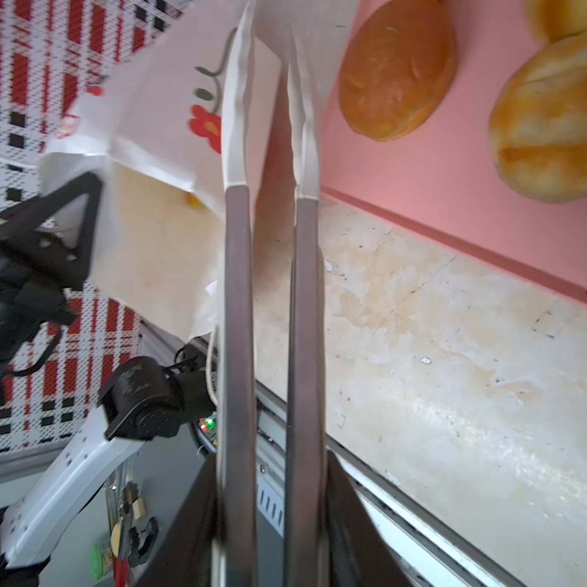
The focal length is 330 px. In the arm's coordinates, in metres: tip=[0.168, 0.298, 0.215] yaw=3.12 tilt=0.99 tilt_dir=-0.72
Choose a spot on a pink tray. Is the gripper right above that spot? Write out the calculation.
Pink tray: at (424, 180)
Going straight down, the gripper lands at: (488, 383)
Offset right in the picture ≈ -0.032 m
Offset up in the picture ≈ 0.147 m
Picture right, in the arm's axes = (cos(yaw), sin(yaw)) = (cos(3.12), sin(3.12)) = (-1.000, 0.022)
Picture up, in the arm's axes = (-sin(yaw), cos(yaw)) = (-0.022, -1.000)
Move = offset right × picture right + offset up × picture up = -0.032 × (-1.000, 0.022) + 0.147 × (-0.022, -1.000) = (0.029, -0.148) m
Goal = tip + move = (0.168, 0.298) + (0.029, -0.148) = (0.197, 0.150) m
Length of the move = √(0.029² + (-0.148)²) = 0.151 m
Lined up (within 0.02 m)? 0.151 ≥ 0.02, so no
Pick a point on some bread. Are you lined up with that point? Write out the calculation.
Bread: at (398, 66)
Going straight down, the gripper lands at: (488, 383)
Offset right in the picture ≈ -0.029 m
Offset up in the picture ≈ 0.216 m
Picture right, in the arm's axes = (cos(yaw), sin(yaw)) = (cos(3.12), sin(3.12)) = (-1.000, 0.022)
Picture up, in the arm's axes = (-sin(yaw), cos(yaw)) = (-0.022, -1.000)
Move = offset right × picture right + offset up × picture up = -0.029 × (-1.000, 0.022) + 0.216 × (-0.022, -1.000) = (0.024, -0.217) m
Goal = tip + move = (0.168, 0.298) + (0.024, -0.217) = (0.192, 0.081) m
Length of the move = √(0.024² + (-0.217)²) = 0.218 m
Lined up (within 0.02 m)? 0.218 ≥ 0.02, so no
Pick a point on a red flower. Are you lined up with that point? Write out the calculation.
Red flower: at (206, 123)
Going straight down, the gripper lands at: (488, 383)
Offset right in the picture ≈ -0.136 m
Offset up in the picture ≈ 0.185 m
Picture right, in the arm's axes = (cos(yaw), sin(yaw)) = (cos(3.12), sin(3.12)) = (-1.000, 0.022)
Picture up, in the arm's axes = (-sin(yaw), cos(yaw)) = (-0.022, -1.000)
Move = offset right × picture right + offset up × picture up = -0.136 × (-1.000, 0.022) + 0.185 × (-0.022, -1.000) = (0.132, -0.188) m
Goal = tip + move = (0.168, 0.298) + (0.132, -0.188) = (0.300, 0.110) m
Length of the move = √(0.132² + (-0.188)²) = 0.230 m
Lined up (within 0.02 m)? 0.230 ≥ 0.02, so no
